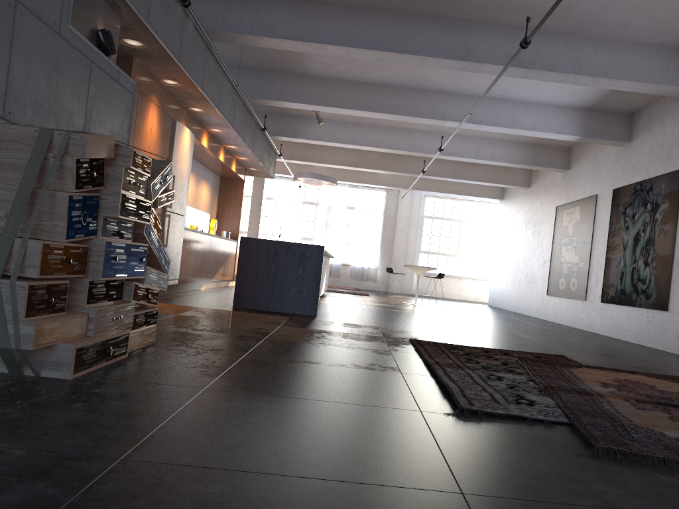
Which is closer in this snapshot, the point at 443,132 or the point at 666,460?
the point at 666,460

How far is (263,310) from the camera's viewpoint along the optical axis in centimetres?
792

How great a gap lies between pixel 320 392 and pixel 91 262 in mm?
1451

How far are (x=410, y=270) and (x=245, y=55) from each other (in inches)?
519

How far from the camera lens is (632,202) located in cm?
1008

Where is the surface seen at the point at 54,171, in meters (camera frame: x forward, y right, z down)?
(2.84, -1.50, -0.46)

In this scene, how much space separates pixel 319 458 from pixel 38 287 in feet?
5.23

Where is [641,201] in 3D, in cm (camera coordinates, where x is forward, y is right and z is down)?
(978, 461, -110)

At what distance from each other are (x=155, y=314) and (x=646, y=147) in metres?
8.70

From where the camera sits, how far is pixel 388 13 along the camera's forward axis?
742 centimetres

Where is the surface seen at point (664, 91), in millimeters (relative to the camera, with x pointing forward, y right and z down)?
(7722, 3946, -2319)

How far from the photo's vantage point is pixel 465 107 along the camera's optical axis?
10.4 meters

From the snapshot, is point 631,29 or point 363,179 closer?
point 631,29

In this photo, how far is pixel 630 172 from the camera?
405 inches

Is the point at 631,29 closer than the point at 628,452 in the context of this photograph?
No

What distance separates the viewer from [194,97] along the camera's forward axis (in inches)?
306

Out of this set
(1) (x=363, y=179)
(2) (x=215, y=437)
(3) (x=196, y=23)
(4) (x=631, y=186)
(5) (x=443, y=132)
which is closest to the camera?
(2) (x=215, y=437)

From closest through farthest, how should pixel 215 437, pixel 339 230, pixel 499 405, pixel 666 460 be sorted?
pixel 215 437
pixel 666 460
pixel 499 405
pixel 339 230

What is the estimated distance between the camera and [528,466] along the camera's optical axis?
227 cm

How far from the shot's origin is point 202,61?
7.31 meters

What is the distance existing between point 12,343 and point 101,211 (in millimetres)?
939

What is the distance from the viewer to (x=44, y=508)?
4.84 feet

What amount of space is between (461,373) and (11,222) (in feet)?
9.68
